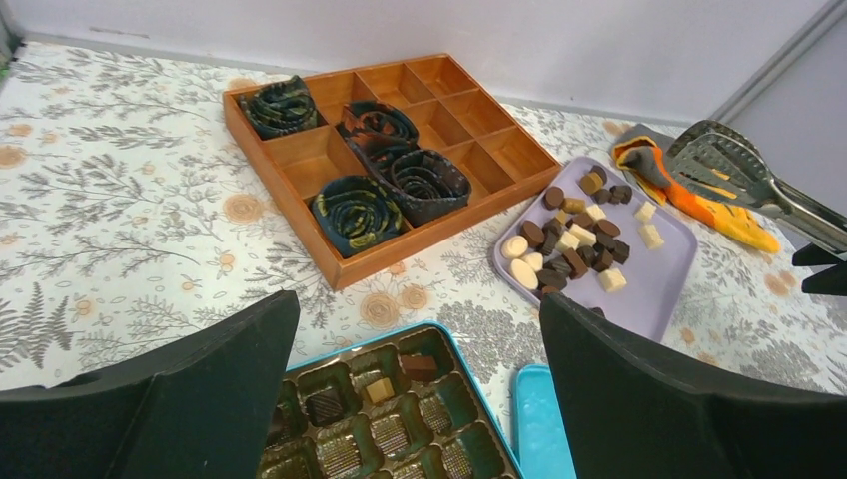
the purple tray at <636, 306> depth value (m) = 0.529
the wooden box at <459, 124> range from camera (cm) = 56.6
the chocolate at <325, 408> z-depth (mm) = 345
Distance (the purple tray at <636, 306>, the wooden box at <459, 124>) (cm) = 32.2
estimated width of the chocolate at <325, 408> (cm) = 2.8
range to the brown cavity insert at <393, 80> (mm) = 619
